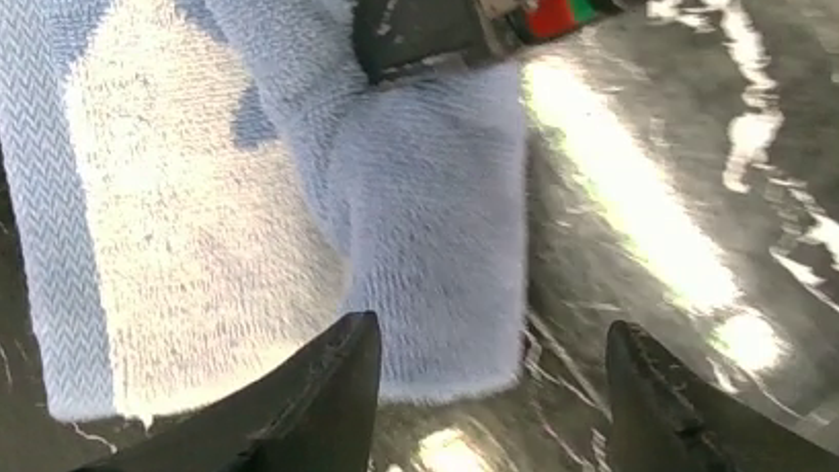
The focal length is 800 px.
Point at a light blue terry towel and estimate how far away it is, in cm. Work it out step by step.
Location: (216, 183)
Opposite edges: (3, 145), (520, 84)
Size in pixels = √((520 - 3)² + (145 - 84)²) = 521 px
Real size ≈ 12.0 cm
Depth = focal length × real size / size in pixels = 800 × 12.0 / 521 = 18.4 cm
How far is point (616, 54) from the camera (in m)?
0.21
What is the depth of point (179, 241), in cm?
19.3
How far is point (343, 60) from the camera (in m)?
0.17
